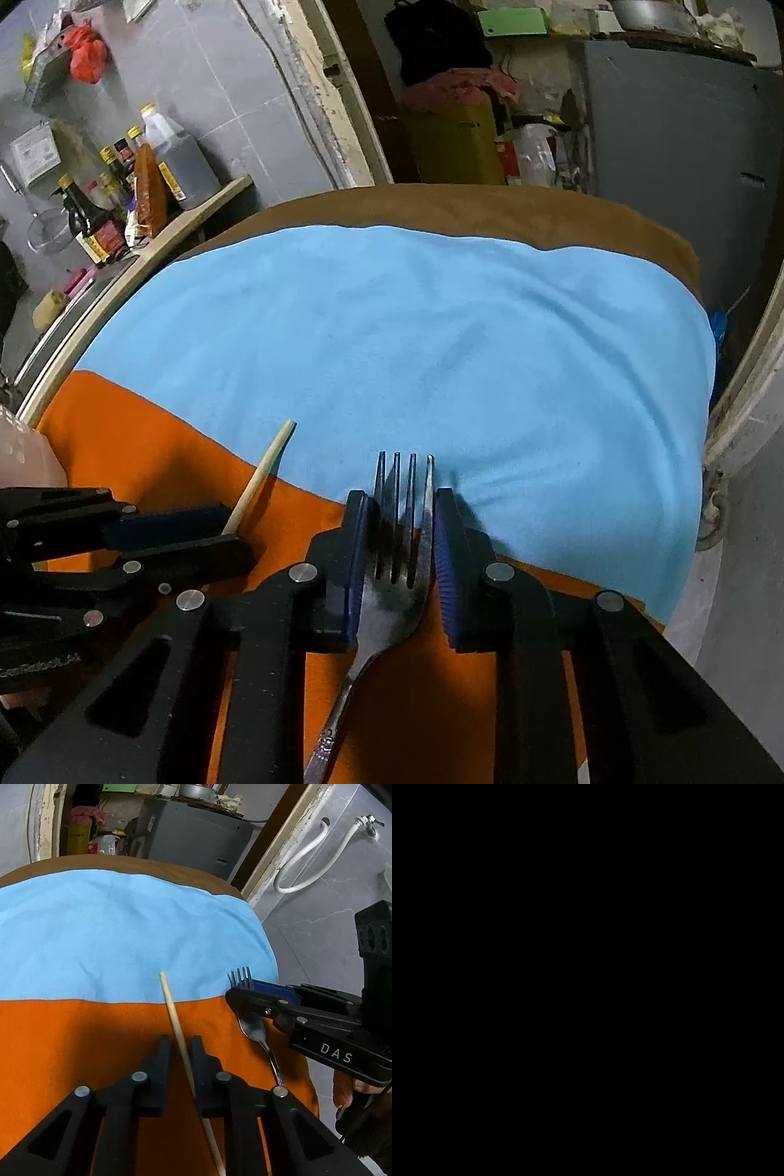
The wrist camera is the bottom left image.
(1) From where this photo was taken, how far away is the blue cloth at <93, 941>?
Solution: 0.123 m or so.
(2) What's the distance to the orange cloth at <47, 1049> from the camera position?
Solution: I'd estimate 0.076 m.
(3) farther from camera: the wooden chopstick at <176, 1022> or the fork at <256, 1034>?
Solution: I think the fork.
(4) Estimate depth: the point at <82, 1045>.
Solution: Depth: 0.089 m.
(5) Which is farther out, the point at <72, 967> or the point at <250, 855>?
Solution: The point at <250, 855>.
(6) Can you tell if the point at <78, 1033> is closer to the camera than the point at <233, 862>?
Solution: yes
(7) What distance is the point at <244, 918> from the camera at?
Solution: 0.224 m, roughly.
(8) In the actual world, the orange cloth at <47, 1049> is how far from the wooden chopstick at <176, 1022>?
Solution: Somewhere around 0.086 m.
